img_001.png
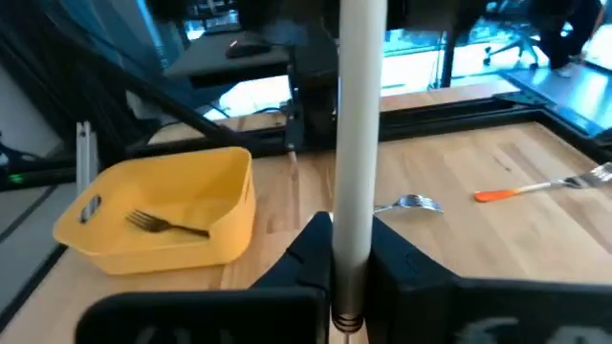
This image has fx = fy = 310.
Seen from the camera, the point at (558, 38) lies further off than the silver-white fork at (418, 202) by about 224.1 centimetres.
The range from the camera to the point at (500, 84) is 62.8 centimetres.
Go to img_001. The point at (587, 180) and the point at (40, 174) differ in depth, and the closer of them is the point at (587, 180).
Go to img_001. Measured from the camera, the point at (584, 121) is 47.0 centimetres away.
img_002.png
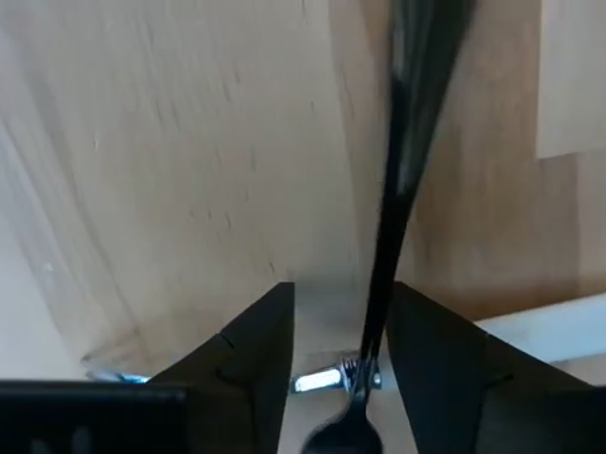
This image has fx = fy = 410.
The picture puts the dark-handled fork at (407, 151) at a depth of 8.9 centimetres.
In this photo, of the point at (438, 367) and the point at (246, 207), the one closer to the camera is the point at (438, 367).
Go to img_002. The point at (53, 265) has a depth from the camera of 10.5 centimetres.
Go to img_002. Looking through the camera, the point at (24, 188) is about 9.7 centimetres away.
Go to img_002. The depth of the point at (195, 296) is 10.7 centimetres.
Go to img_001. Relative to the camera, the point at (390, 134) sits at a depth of 52.9 centimetres.
